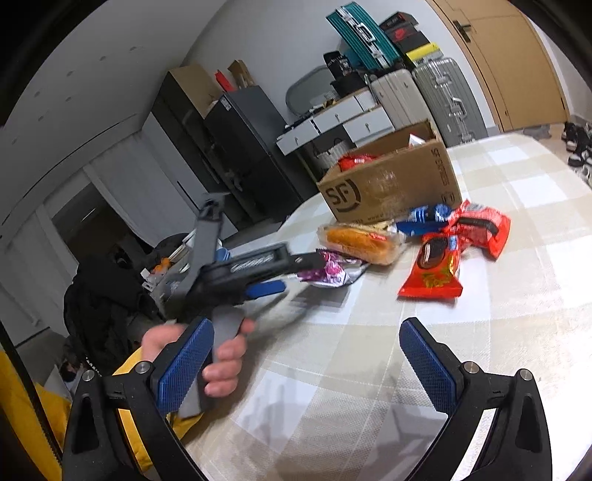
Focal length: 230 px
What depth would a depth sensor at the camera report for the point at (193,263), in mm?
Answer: 193
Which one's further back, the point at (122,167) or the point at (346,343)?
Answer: point at (122,167)
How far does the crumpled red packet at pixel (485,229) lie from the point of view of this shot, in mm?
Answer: 175
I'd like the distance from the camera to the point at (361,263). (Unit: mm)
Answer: 279
